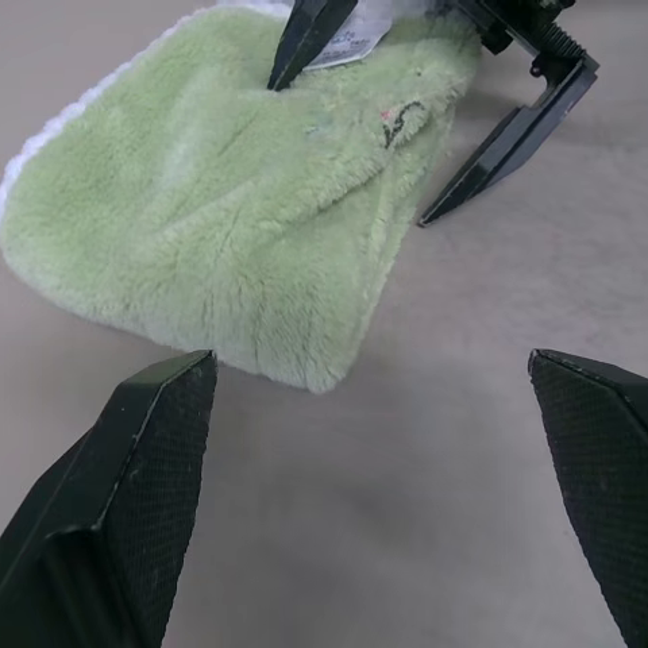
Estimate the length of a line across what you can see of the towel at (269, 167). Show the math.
Actual size ≈ 12.5 cm
Endpoints: (87, 93), (408, 224)
Size in the image = √((408 − 87)² + (224 − 93)²) = 347 px
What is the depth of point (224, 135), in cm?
17.7
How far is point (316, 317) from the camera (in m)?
0.144
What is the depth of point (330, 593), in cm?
12.0
